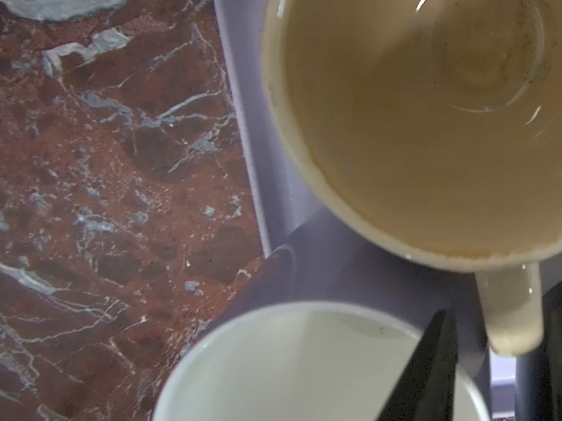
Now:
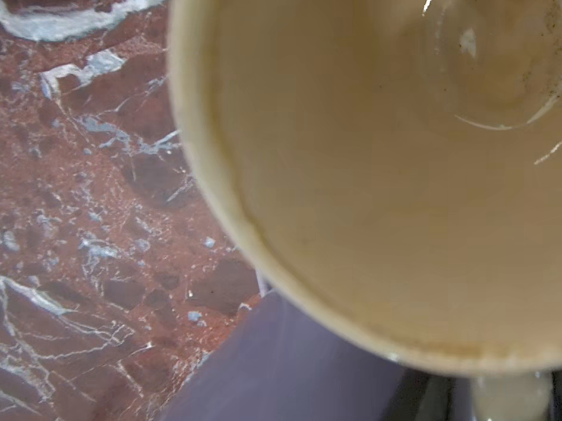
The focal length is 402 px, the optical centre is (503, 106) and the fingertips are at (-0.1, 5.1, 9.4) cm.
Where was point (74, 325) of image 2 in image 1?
[64, 304]
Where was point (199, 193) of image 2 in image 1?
[202, 162]
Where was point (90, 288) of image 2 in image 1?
[83, 264]
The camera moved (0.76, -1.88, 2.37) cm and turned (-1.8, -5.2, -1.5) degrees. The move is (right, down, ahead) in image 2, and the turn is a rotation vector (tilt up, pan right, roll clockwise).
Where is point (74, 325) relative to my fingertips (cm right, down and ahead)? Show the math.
Same point in image 1: (64, 304)
Lens distortion: small
With the camera's turn undone = (64, 304) rotated by (1.8, 5.2, 1.5) degrees = (138, 262)
Parallax in x = 138 - 74 = 64 px
Pixels from centre = 138 - 503 = -365 px
Depth = (focal length * move right - pixels from centre * move ahead) / parallax = (402 * 0.76 - (-365) * 2.37) / 64 = (305.52 - (-865.05)) / 64 = 1170.57 / 64 = 18.3 cm
Right of the camera: about -19.6 cm
Down from the camera: about 9.4 cm
Offset = (right, down, depth) - fingertips = (-19.6, 9.4, 18.3) - (-0.1, 5.1, 9.4) = (-19.5, 4.3, 8.9) cm
Would closing now pinch that exact spot? no
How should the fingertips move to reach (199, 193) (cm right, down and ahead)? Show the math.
Same point in image 1: (202, 162)
Lens distortion: small
With the camera's turn undone = (202, 162) rotated by (1.8, 5.2, 1.5) degrees = (255, 139)
Parallax in x = 255 - 199 = 56 px
Pixels from centre = 255 - 503 = -248 px
Depth = (focal length * move right - pixels from centre * move ahead) / parallax = (402 * 0.76 - (-248) * 2.37) / 56 = (305.52 - (-587.76)) / 56 = 893.28 / 56 = 16.0 cm
Right of the camera: about -12.1 cm
Down from the camera: about 3.3 cm
Offset = (right, down, depth) - fingertips = (-12.1, 3.3, 16.0) - (-0.1, 5.1, 9.4) = (-12.0, -1.8, 6.6) cm
Would closing now pinch that exact spot? no
